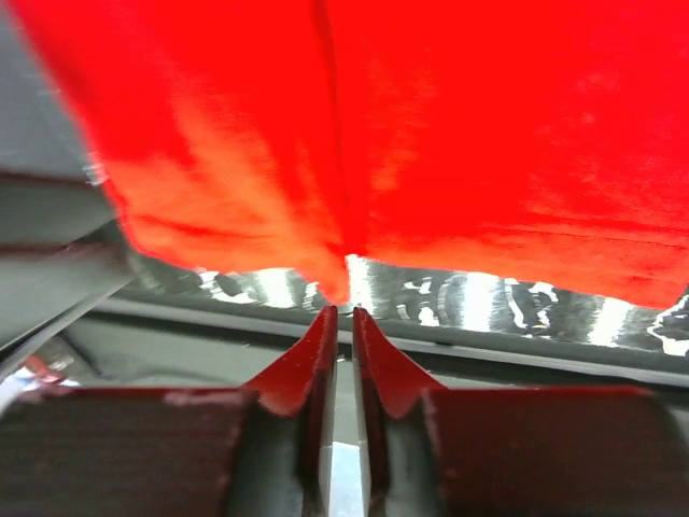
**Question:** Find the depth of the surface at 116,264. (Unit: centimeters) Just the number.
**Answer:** 12.1

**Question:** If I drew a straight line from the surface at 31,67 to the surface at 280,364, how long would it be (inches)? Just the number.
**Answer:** 6.1

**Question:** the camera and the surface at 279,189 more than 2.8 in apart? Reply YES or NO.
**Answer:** YES.

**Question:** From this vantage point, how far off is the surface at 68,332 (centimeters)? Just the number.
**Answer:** 31.8

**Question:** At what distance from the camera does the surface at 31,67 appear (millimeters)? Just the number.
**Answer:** 156

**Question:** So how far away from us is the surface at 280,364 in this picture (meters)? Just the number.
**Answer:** 0.094

